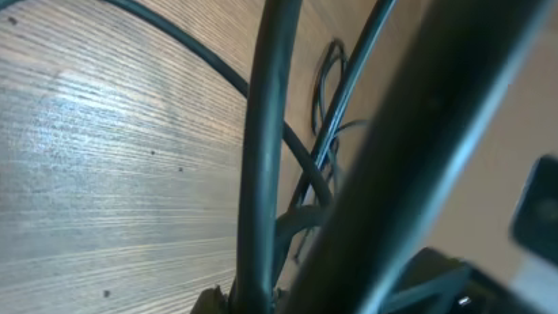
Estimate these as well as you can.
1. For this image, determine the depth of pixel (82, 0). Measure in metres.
approx. 0.194 m
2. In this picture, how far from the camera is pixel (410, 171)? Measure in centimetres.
approx. 4.5 cm
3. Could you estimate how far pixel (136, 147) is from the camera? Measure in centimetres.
approx. 25.5 cm
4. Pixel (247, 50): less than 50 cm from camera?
yes
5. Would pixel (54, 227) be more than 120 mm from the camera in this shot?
yes
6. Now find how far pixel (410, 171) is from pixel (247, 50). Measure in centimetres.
approx. 31.1 cm
